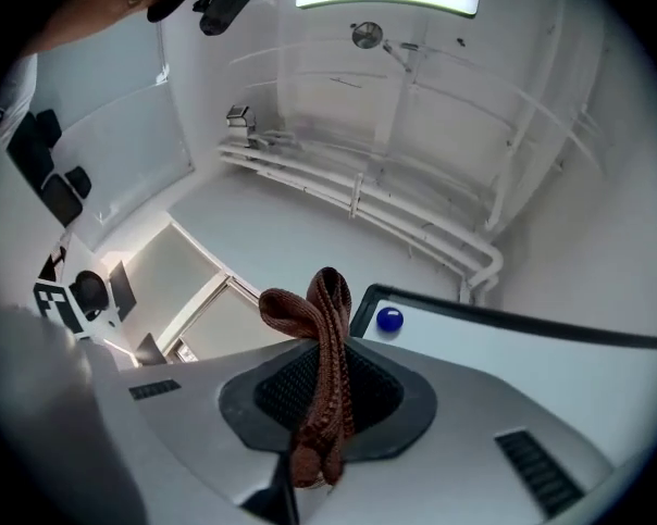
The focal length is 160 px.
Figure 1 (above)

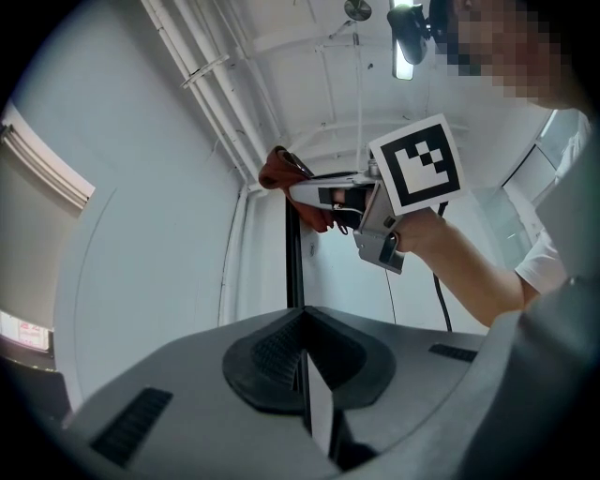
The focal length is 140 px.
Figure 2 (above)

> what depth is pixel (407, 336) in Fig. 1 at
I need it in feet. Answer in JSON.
{"estimate_ft": 0.5}
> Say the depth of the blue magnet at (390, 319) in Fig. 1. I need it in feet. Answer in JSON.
{"estimate_ft": 0.6}
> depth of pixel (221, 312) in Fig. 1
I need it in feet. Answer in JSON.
{"estimate_ft": 3.9}
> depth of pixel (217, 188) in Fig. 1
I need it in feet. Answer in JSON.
{"estimate_ft": 6.1}
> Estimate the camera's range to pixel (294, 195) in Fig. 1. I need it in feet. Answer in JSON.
{"estimate_ft": 6.1}
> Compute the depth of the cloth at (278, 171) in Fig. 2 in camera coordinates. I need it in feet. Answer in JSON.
{"estimate_ft": 0.6}
